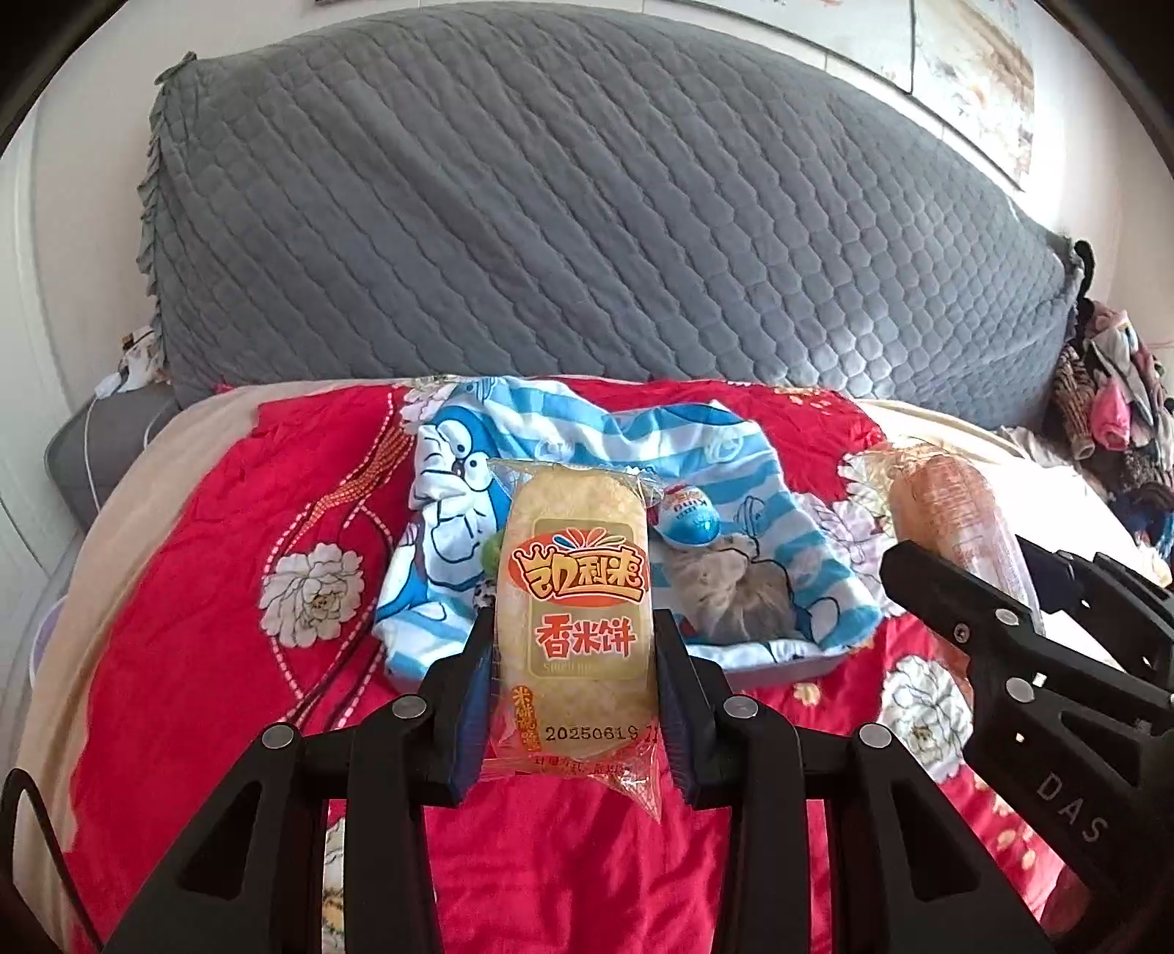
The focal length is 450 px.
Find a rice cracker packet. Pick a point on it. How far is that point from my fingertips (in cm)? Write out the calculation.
Where the fingertips would meet: pixel (579, 621), depth ~ 13.1 cm
Rice cracker packet: pixel (577, 700), depth ~ 9.5 cm
Forward = object depth - fingertip depth = 9.5 - 13.1 = -3.6 cm
Right of the fingertips ~ 0.0 cm
Down from the fingertips ~ 0.9 cm
Distance = sqrt(forward**2 + right**2 + down**2) = sqrt((-3.6)**2 + 0.0**2 + 0.9**2) = 3.7 cm
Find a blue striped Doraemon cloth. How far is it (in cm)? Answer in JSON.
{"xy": [511, 419], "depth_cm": 36.6}
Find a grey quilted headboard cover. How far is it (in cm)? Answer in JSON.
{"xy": [483, 187], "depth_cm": 46.4}
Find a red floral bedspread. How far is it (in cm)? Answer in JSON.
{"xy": [299, 518], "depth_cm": 33.1}
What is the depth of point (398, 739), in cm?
6.6
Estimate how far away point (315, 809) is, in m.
0.057
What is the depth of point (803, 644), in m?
0.256
